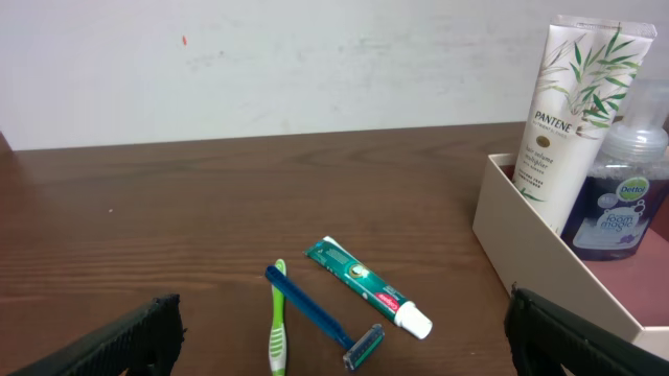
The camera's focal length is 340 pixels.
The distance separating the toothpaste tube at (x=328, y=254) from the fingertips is 9.4 in.
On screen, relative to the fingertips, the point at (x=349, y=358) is lower.
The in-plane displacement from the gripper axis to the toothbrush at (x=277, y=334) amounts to 1.7 in left and 5.5 in down.
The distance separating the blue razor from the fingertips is 6.8 in.
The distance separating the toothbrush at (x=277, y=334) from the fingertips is 7.2 in.
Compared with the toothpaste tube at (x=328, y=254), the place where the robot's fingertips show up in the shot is lower.
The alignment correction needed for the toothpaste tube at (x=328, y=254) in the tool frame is 0.3 in left and 5.1 in down.
